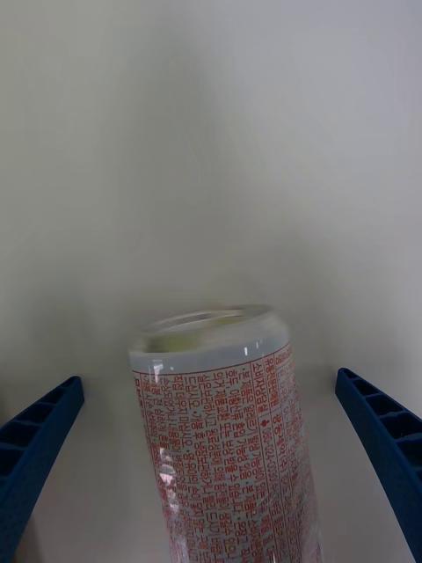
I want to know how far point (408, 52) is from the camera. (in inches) Looks like 5.5 inches.
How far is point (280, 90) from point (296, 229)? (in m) It's about 0.057 metres.
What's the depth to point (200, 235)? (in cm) About 14.1 centimetres from the camera.
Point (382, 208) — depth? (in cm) Estimated at 14.1 centimetres.
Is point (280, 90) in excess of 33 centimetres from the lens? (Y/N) N
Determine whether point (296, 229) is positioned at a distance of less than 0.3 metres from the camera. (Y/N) Y
